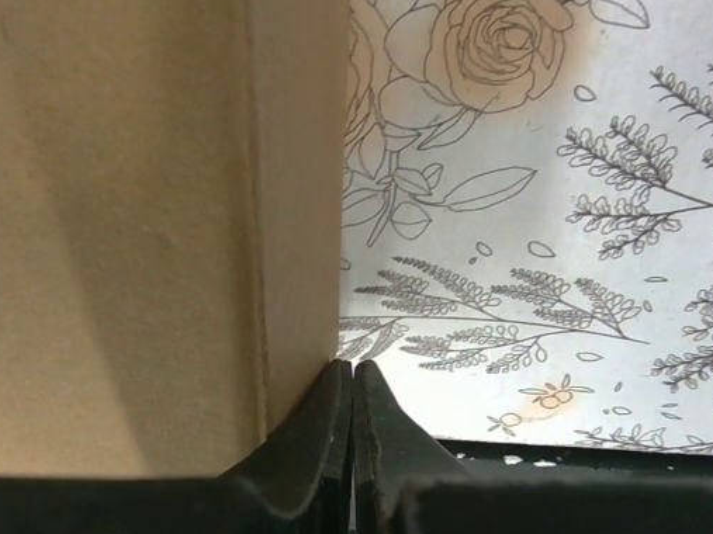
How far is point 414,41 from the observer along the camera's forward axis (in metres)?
0.121

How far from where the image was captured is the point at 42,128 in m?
0.090

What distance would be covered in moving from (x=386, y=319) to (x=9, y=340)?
0.087 metres

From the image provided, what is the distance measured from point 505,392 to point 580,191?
63mm

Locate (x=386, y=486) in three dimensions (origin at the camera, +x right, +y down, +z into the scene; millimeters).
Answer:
(4, 27, 72)

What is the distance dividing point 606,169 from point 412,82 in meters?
0.046

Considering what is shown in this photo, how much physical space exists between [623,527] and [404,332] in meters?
0.130

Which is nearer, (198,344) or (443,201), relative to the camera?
(198,344)

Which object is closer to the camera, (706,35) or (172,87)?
(172,87)

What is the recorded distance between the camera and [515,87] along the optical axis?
0.407ft

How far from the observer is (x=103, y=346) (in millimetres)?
104

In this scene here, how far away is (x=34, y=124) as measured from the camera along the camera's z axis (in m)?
0.089

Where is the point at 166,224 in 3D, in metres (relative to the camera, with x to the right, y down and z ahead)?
(-0.029, -0.007, 0.095)

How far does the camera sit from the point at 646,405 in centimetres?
16.7

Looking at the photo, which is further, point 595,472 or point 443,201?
point 595,472

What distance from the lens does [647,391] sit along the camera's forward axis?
0.164 m

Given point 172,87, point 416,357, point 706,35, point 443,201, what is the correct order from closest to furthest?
point 172,87
point 706,35
point 443,201
point 416,357

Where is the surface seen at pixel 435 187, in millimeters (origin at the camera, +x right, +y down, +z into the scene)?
(18, -18, 137)

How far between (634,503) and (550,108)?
0.107 m

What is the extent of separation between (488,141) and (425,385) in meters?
0.073

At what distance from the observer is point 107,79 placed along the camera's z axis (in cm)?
8.6

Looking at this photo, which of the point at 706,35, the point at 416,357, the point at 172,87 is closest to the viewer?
the point at 172,87

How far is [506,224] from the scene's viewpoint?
0.462ft
